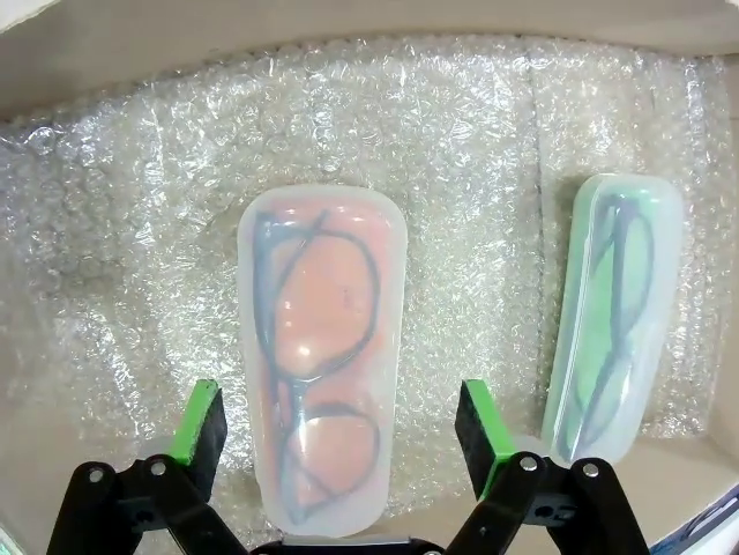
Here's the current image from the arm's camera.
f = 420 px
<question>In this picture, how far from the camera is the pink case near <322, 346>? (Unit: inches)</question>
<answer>Approx. 7.0 inches.</answer>
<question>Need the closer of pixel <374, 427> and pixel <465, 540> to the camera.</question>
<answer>Pixel <465, 540>.</answer>
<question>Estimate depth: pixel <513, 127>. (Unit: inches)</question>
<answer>Approx. 6.5 inches.</answer>
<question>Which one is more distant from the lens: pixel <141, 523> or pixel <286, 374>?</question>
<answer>Pixel <286, 374>.</answer>
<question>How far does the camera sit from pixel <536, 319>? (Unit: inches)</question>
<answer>Approx. 7.6 inches.</answer>
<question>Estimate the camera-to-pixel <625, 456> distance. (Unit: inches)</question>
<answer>Approx. 8.4 inches.</answer>
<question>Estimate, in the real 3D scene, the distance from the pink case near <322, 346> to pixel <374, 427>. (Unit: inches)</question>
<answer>Approx. 1.9 inches.</answer>
